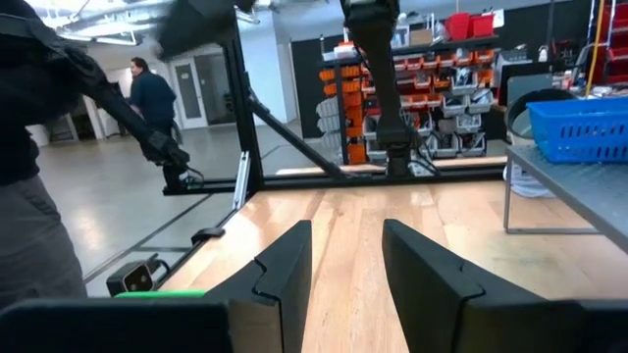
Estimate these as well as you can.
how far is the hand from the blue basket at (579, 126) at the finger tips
37.2 cm.
